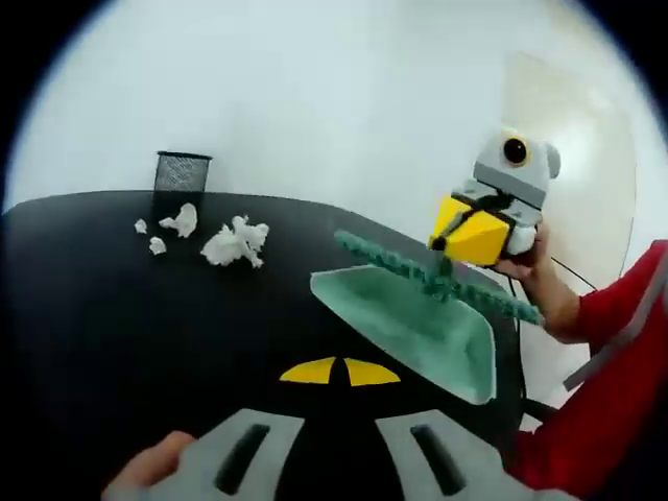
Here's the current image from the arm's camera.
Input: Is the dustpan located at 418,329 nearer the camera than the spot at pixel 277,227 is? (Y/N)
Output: Y
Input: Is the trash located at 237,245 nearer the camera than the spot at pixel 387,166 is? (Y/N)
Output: Y
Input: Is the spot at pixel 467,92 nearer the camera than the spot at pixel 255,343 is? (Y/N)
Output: N
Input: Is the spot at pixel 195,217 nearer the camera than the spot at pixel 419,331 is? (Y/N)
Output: N
